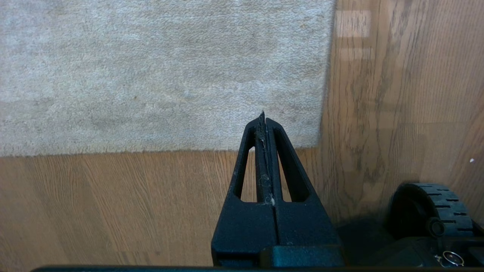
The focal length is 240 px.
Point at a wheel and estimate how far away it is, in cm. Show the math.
Location: (424, 200)
Edge pixels: (389, 211), (466, 209)
Span in pixels = sqrt((466 - 389)**2 + (211 - 209)**2) = 77 px
Real span ~ 14.0 cm
Depth = focal length * real span / span in pixels = 240 * 14.0 / 77 = 43.6 cm
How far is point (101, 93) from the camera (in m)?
0.449
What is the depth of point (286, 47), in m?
0.403
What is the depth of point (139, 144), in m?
0.488
